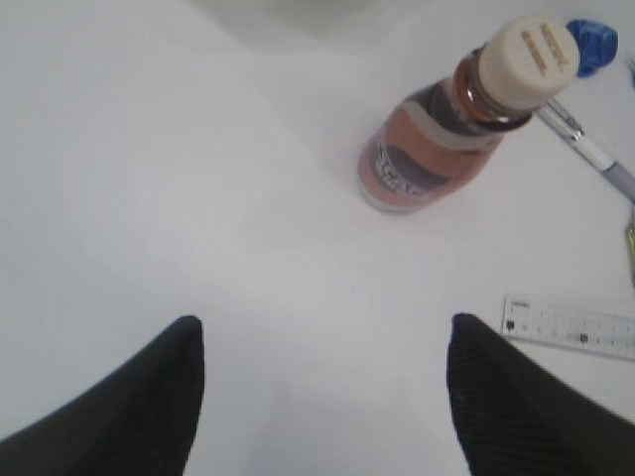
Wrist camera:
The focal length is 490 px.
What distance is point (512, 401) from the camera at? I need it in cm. 8.6 cm
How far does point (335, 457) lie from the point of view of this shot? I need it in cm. 29.4 cm
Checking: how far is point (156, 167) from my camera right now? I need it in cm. 30.6 cm
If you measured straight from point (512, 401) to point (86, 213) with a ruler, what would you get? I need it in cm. 27.3 cm
